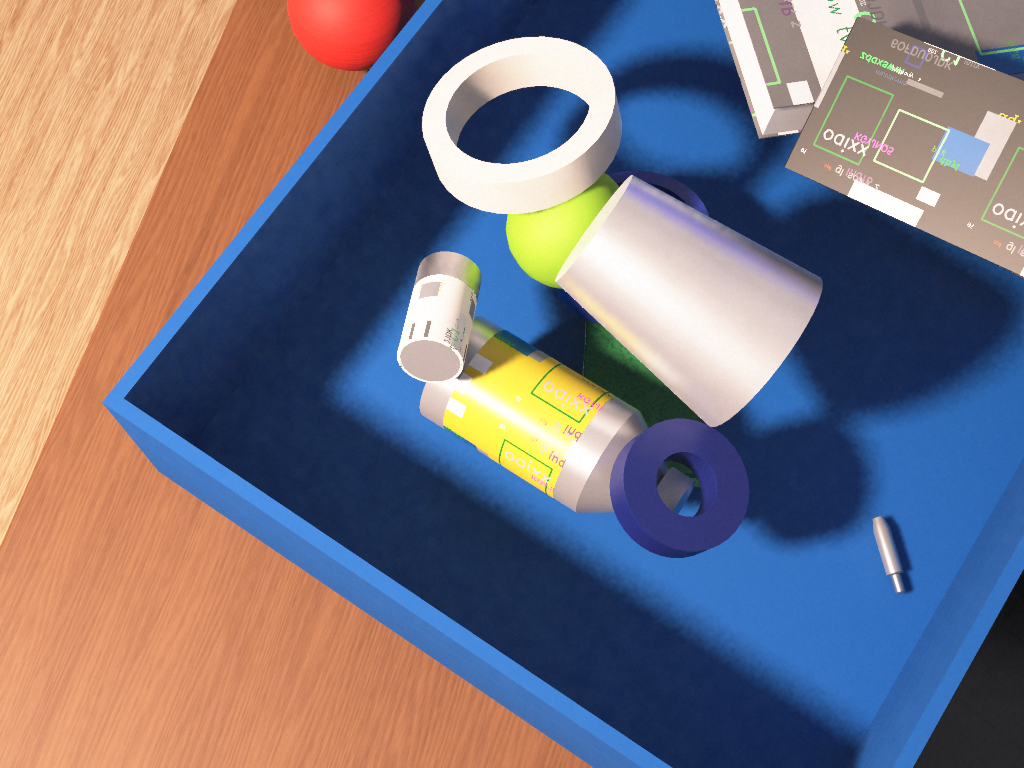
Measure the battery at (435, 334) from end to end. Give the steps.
True span ≈ 6.8 cm
Endpoints: (424, 381), (456, 253)
Span in pixels = √((456 − 424)² + (381 − 253)²) = 132 px
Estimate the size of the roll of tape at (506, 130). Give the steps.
True span ≈ 9.8 cm
Endpoints: (431, 156), (615, 94)
Span in pixels = √((615 − 431)² + (156 − 94)²) = 194 px
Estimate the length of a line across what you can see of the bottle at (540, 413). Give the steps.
True span ≈ 6.0 cm
Endpoints: (507, 468), (569, 368)
Span in pixels = √((569 − 507)² + (468 − 368)²) = 118 px
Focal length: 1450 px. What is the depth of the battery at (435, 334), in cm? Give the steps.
Depth = focal length × true span / span in pixels = 1450 × 6.8 / 132 = 74.7 cm
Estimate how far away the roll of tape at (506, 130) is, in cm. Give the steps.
Depth = focal length × true span / span in pixels = 1450 × 9.8 / 194 = 73.2 cm
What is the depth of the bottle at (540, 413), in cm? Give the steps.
Depth = focal length × true span / span in pixels = 1450 × 6.0 / 118 = 73.7 cm
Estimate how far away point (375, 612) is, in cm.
74.6
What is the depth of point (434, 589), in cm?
77.6
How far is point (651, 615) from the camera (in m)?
0.772
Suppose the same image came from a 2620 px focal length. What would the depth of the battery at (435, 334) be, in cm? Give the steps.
Depth = focal length × true span / span in pixels = 2620 × 6.8 / 132 = 135.0 cm
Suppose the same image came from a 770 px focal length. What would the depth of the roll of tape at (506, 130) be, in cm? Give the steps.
Depth = focal length × true span / span in pixels = 770 × 9.8 / 194 = 38.9 cm
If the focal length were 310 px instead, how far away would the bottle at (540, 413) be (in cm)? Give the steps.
Depth = focal length × true span / span in pixels = 310 × 6.0 / 118 = 15.8 cm
